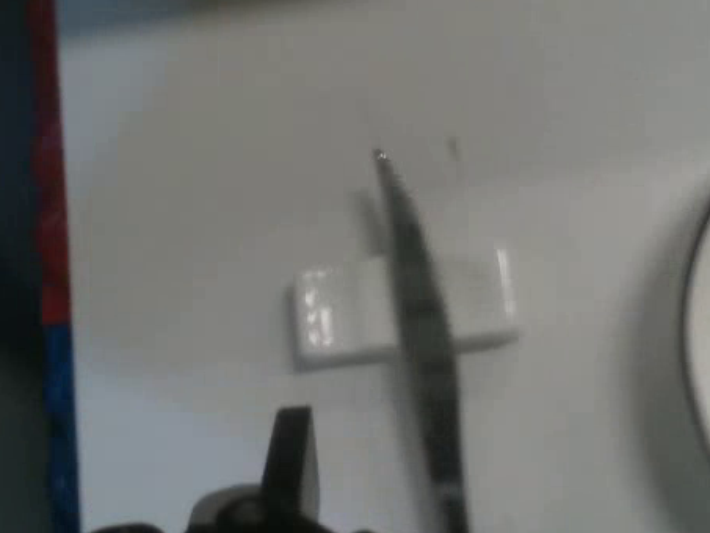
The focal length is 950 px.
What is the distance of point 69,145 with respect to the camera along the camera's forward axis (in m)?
0.351

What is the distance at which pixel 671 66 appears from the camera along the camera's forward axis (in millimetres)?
321

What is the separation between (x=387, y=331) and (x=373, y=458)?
0.043m

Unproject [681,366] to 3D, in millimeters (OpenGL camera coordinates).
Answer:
(97, -30, -286)

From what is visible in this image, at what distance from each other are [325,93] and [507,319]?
10.5cm

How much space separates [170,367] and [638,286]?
16.0 cm

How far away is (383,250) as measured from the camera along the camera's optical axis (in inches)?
12.78

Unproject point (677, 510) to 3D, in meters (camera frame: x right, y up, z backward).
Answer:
(0.099, -0.075, -0.296)

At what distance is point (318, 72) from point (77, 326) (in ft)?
0.411

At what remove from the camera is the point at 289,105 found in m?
0.340

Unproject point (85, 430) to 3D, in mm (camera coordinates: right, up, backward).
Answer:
(-93, -57, -329)

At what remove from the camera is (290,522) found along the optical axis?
12.1cm

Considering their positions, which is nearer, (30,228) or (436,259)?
(436,259)

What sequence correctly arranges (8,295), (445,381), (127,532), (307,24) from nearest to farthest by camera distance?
(127,532) → (445,381) → (307,24) → (8,295)

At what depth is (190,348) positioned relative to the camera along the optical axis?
32.9 cm

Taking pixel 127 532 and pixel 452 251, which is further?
pixel 452 251

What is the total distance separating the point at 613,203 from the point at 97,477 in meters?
0.197

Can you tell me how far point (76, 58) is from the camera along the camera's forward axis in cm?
35.7

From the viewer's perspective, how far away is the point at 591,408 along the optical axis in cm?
30.5

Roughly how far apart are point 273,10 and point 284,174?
0.207 feet

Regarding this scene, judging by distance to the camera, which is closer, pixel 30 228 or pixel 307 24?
pixel 307 24

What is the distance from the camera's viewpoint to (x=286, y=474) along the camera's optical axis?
14.3 centimetres

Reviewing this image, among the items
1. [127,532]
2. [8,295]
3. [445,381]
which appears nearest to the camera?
[127,532]
